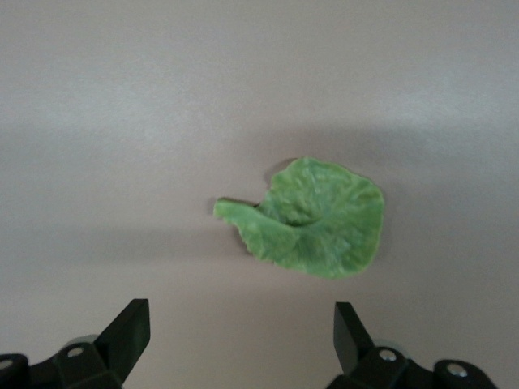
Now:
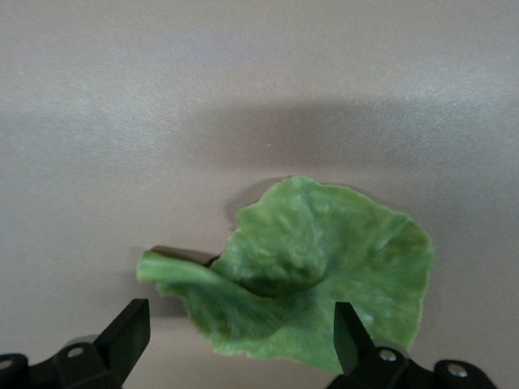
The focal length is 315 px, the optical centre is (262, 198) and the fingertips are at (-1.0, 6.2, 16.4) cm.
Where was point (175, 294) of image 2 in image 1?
[234, 223]
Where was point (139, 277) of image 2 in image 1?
[214, 213]
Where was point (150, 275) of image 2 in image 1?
[220, 212]
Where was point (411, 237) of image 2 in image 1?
[371, 193]
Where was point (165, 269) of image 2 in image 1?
[230, 208]
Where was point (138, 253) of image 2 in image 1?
[213, 200]
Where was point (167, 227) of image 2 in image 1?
[230, 185]
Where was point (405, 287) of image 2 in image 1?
[369, 225]
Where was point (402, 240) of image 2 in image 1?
[366, 195]
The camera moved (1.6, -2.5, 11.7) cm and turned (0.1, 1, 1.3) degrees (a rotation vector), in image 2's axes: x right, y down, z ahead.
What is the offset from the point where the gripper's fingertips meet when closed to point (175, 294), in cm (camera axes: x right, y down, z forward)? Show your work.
Same point in image 1: (234, 223)
Lens distortion: small
Corrected for the turn = (234, 223) rotated by (-0.1, -1, -1.3) degrees = (229, 224)
Parallax in y = 224 - 294 = -70 px
Pixels from centre = 224 - 198 = 26 px
Depth = (focal length * move down - pixels from centre * move ahead) / parallax = (315 * (-2.5) - 26 * 11.7) / (-70) = (-787.5 - 304.2) / (-70) = -1091.7 / (-70) = 15.6 cm
Right of the camera = (x - centre x) * depth / focal length = (175 - 262) * 15.6 / 315 = -4.3 cm
Down from the camera = (y - centre y) * depth / focal length = (294 - 198) * 15.6 / 315 = 4.8 cm
Offset = (right, down, depth) - fingertips = (-4.3, 4.8, 15.6) - (-1.0, 6.2, 16.4) = (-3.3, -1.4, -0.8) cm
Between the fingers? maybe
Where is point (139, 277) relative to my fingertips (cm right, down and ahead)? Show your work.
Same point in image 1: (214, 213)
Lens distortion: small
Corrected for the turn = (214, 213) rotated by (-0.1, -1, -1.3) degrees = (209, 215)
Parallax in x = 209 - 139 = 70 px
Pixels from centre = 209 - 262 = -53 px
Depth = (focal length * move right - pixels from centre * move ahead) / parallax = (315 * 1.6 - (-53) * 11.7) / 70 = (504 - (-620.1)) / 70 = 1124.1 / 70 = 16.1 cm
Right of the camera = (x - centre x) * depth / focal length = (139 - 262) * 16.1 / 315 = -6.3 cm
Down from the camera = (y - centre y) * depth / focal length = (277 - 198) * 16.1 / 315 = 4.0 cm
Offset = (right, down, depth) - fingertips = (-6.3, 4.0, 16.1) - (-1.0, 6.2, 16.4) = (-5.3, -2.2, -0.3) cm
Between the fingers? no
